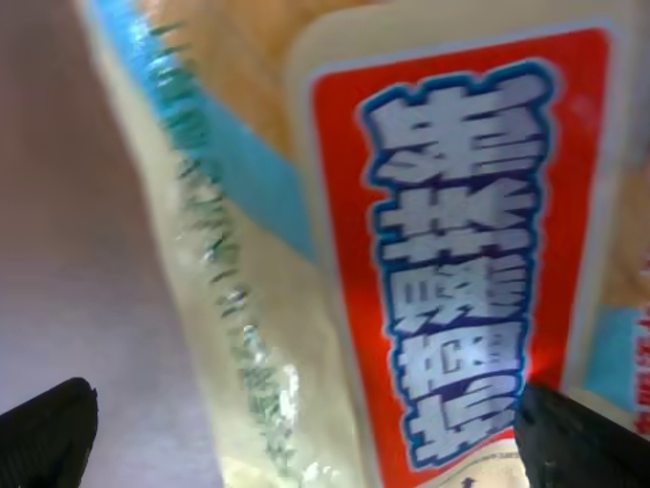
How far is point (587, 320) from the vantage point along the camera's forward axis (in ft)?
0.280

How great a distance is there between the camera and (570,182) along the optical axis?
74 mm

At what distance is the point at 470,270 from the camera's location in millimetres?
82

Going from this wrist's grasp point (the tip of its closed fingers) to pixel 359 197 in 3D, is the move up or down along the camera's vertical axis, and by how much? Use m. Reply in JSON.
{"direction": "up", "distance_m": 0.043}

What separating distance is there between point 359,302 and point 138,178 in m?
0.073

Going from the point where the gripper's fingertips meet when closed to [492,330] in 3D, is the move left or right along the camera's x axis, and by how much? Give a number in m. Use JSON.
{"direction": "right", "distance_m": 0.037}

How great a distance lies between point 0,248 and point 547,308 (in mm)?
148

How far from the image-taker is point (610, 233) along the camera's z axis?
0.254ft

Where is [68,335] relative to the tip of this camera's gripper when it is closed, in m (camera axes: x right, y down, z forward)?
(-0.075, -0.006, 0.038)

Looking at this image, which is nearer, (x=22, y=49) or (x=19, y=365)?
(x=22, y=49)

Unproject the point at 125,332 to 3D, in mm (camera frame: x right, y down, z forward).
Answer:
(-61, 27, 130)

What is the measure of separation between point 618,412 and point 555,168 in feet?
0.175

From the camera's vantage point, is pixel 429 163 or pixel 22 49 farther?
pixel 22 49

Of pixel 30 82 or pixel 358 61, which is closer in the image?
pixel 358 61

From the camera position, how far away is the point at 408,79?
71mm

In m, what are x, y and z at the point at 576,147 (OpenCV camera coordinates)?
(0.040, -0.015, 0.071)

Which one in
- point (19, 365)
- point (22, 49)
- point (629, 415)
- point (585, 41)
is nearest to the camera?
point (585, 41)

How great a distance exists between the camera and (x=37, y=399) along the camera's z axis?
0.254ft

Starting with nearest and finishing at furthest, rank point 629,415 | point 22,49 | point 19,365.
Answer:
point 629,415 < point 22,49 < point 19,365

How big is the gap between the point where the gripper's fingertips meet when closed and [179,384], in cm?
5.5

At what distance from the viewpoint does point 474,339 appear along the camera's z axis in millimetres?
87

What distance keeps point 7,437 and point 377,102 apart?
0.260ft

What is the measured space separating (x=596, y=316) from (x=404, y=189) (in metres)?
0.045

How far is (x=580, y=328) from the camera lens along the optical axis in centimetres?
8.6

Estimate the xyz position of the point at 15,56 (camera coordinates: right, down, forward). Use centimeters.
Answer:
(-8.4, -5.1, 11.4)

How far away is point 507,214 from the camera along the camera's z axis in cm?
7.7
